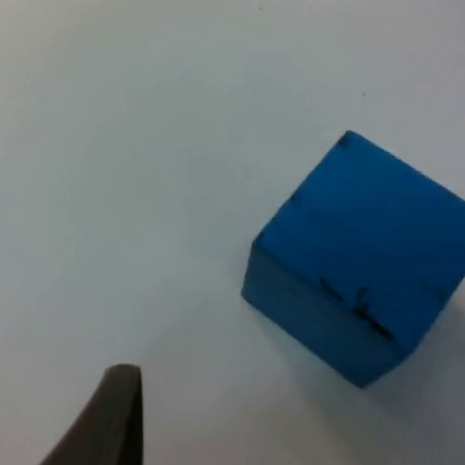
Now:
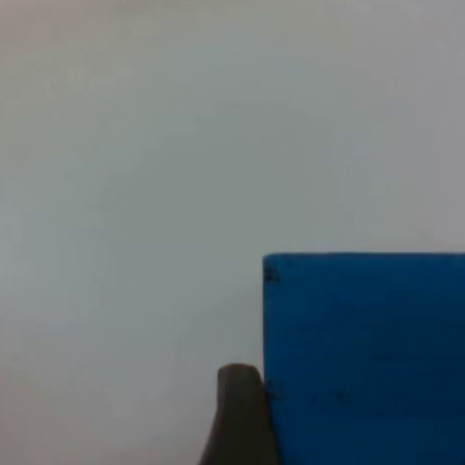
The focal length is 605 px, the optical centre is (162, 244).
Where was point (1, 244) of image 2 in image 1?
out of view
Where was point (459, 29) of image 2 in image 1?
out of view
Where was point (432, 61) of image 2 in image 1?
out of view
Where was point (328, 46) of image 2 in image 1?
out of view
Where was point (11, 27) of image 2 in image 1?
out of view
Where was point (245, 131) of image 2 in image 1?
out of view
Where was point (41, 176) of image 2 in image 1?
out of view
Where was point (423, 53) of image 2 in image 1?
out of view
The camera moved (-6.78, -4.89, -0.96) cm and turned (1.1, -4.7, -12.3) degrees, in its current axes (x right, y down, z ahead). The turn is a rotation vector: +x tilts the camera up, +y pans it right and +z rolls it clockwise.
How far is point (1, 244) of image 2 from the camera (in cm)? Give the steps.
Same point in image 1: out of view, so can't triangulate
Depth by eye ≈ 24.9 cm
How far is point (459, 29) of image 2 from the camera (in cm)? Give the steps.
Same point in image 1: out of view, so can't triangulate
Depth by eye ≈ 29.4 cm
